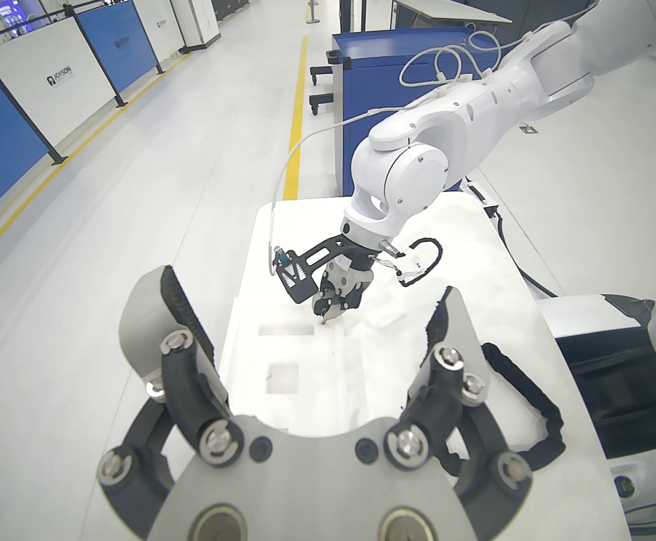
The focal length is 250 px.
What distance separates the surface at (149, 98) from the camera?
A. 1593 mm B. 3093 mm
B.
What distance separates the blue cabinet at (371, 63) from the camera?
A. 879 mm B. 1824 mm
A.
What distance separates the foam block at (330, 360) from the camera?
A. 405 mm B. 256 mm C. 643 mm D. 161 mm
A.
What distance separates the surface at (267, 34) from the camera?
A. 4721 mm B. 9315 mm
A.
What distance separates the surface at (94, 346) from the camera?
A. 2307 mm B. 520 mm C. 247 mm D. 1095 mm
D.
What distance separates the surface at (444, 382) from the camera?
A. 128 mm B. 76 mm
B.
